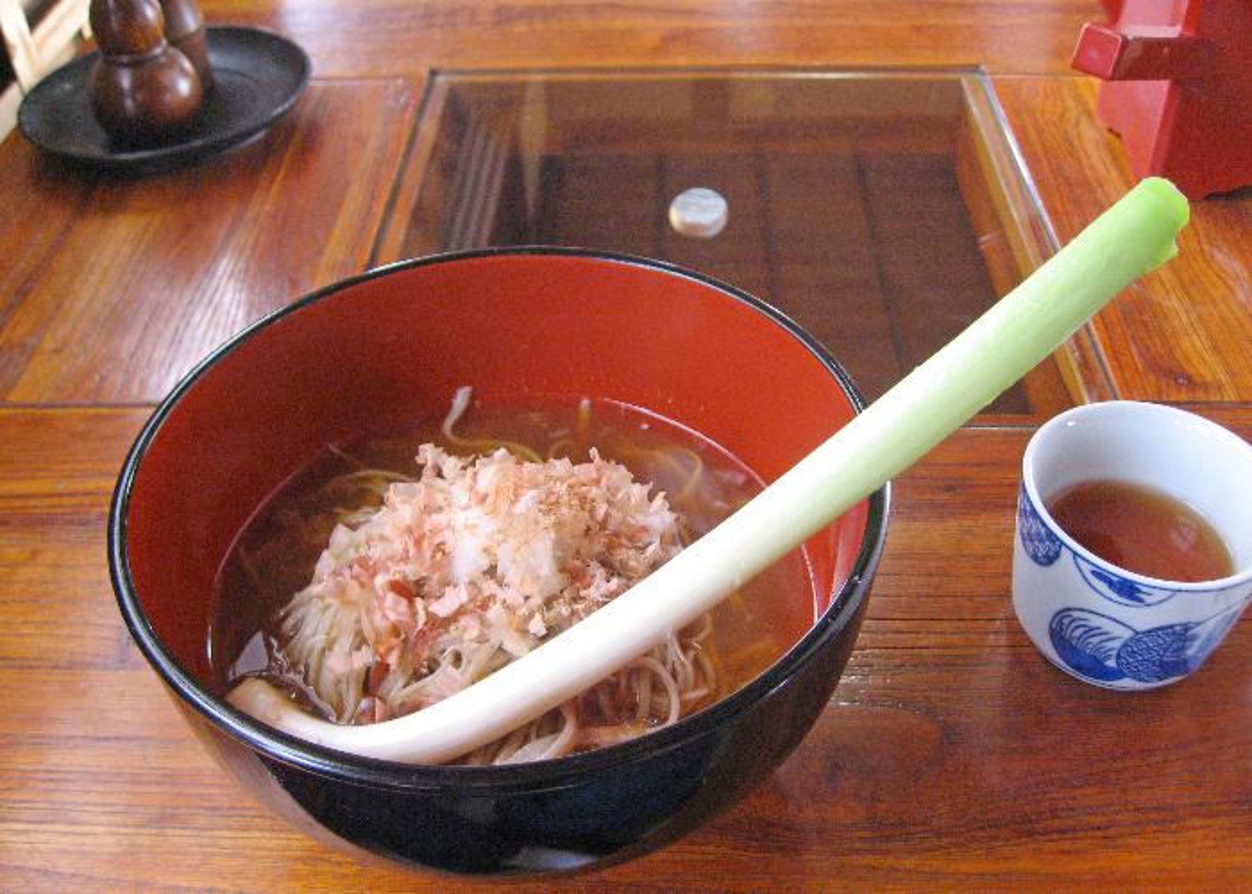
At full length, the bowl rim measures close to 16.0 cm.
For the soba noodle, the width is 11.6 cm.
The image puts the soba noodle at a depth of 43.1 cm.
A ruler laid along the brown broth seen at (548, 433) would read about 15.7 cm.
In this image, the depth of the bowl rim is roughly 35.2 cm.
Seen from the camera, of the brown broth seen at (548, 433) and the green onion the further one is the brown broth.
